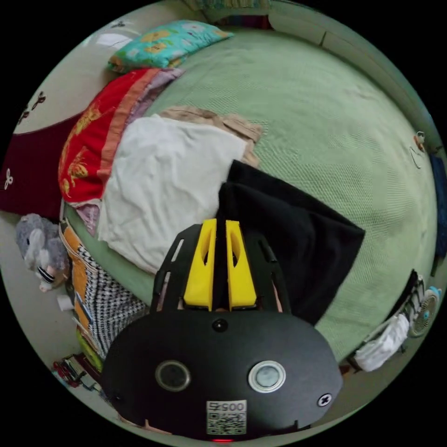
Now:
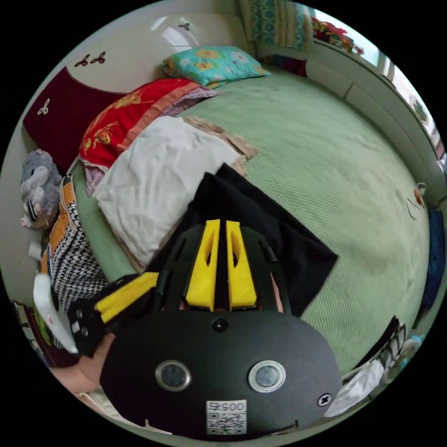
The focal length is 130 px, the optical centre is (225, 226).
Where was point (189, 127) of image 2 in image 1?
[171, 122]
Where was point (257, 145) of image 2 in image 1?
[259, 122]
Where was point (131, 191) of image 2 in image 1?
[138, 223]
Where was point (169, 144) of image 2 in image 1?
[157, 153]
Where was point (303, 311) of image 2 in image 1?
[338, 287]
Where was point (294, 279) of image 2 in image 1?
[330, 263]
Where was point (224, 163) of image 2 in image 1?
[234, 160]
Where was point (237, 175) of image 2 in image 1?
[253, 171]
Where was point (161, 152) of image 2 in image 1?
[152, 166]
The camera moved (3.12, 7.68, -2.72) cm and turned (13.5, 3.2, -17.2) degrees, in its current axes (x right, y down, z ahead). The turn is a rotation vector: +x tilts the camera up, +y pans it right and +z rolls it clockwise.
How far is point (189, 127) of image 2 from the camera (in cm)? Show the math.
Match in image 1: (171, 122)
Lens distortion: too large to triangulate
Estimated depth: about 29.9 cm
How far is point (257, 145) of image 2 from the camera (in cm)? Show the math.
Match in image 1: (259, 122)
Lens distortion: too large to triangulate
Estimated depth: about 31.3 cm
